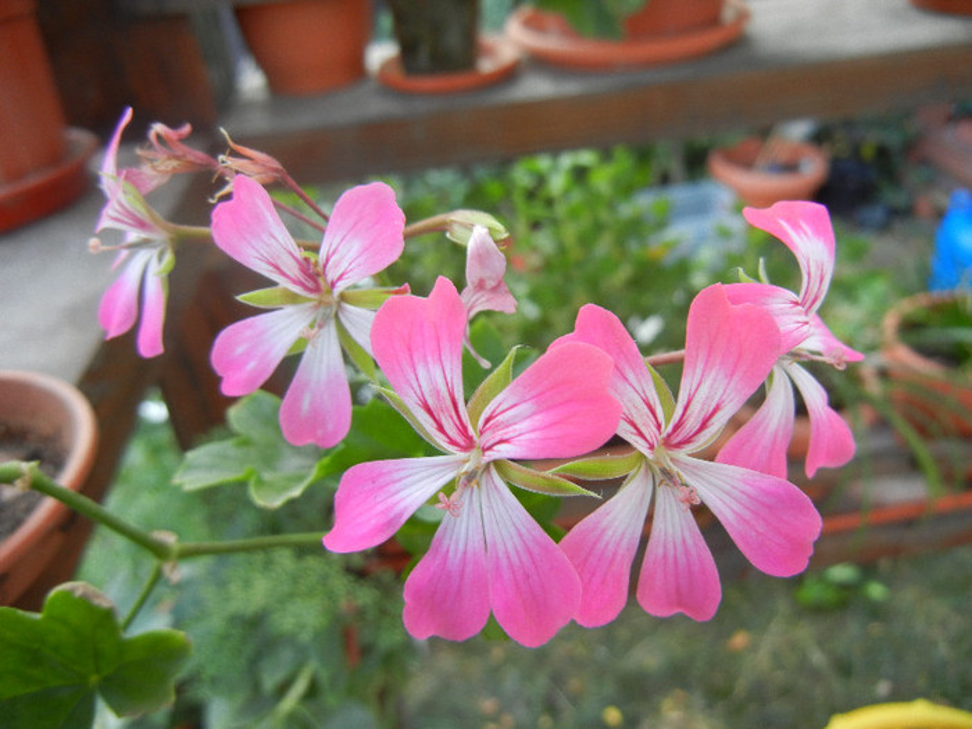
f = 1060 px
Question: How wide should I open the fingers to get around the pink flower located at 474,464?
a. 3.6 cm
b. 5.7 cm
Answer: a. 3.6 cm

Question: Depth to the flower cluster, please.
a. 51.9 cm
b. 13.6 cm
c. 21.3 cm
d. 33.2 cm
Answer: b. 13.6 cm

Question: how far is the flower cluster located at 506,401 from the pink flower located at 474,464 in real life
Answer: 1.1 cm

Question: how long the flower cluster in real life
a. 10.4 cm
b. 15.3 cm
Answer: a. 10.4 cm

